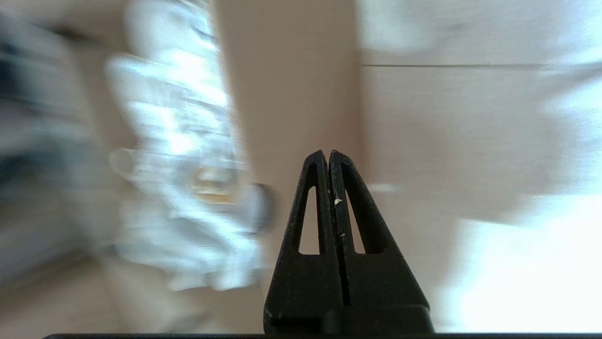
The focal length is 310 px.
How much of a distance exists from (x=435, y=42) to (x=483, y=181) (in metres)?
0.098

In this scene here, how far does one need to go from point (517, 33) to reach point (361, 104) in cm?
10.8

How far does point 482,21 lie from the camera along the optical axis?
17.6 centimetres

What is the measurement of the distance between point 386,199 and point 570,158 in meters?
0.126

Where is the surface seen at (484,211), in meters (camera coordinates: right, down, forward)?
(0.129, 0.030, 0.213)

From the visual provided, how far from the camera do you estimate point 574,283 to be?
187 millimetres

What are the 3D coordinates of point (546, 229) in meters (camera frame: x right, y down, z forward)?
(0.155, 0.038, 0.190)

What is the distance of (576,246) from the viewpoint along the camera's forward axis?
0.596ft

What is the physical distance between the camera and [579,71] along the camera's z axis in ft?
0.515

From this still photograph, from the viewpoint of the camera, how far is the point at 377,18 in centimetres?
21.4

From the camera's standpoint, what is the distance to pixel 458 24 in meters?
0.184

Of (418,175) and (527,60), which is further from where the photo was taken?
(418,175)

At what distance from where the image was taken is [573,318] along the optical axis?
0.193 meters

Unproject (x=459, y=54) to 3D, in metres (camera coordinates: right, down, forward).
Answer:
(0.099, -0.072, 0.189)

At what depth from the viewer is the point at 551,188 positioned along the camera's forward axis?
7.17 inches

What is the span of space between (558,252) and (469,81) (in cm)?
12.1

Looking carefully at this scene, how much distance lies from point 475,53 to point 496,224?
116 mm

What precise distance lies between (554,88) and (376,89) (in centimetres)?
10.7

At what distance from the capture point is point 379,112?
0.238 metres
